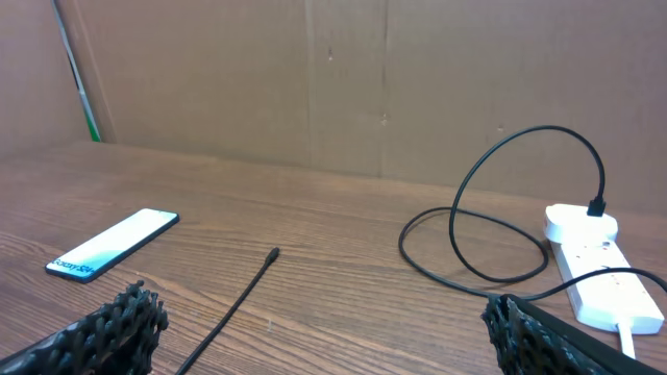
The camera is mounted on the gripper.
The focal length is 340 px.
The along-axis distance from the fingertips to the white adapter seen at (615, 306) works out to 16.5 centimeters.
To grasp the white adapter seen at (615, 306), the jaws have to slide right.
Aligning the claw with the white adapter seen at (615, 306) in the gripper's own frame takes 26.1 centimeters to the right and 15.9 centimeters down.
